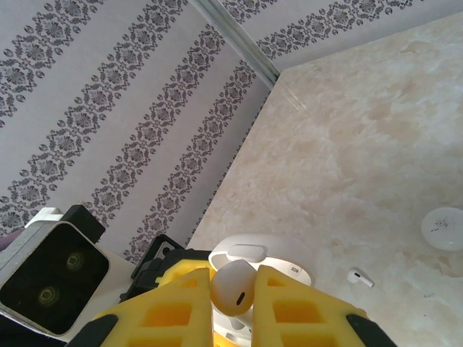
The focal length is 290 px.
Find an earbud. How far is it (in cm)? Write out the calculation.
Location: (232, 283)
Endpoints: (229, 316), (235, 261)
Span in pixels = sqrt((235 - 229)^2 + (316 - 261)^2) = 55 px
True span ≈ 1.6 cm
Depth = focal length * true span / span in pixels = 290 * 1.6 / 55 = 8.4 cm
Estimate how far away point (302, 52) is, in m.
0.74
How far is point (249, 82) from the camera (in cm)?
84.5
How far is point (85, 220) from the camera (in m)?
0.16
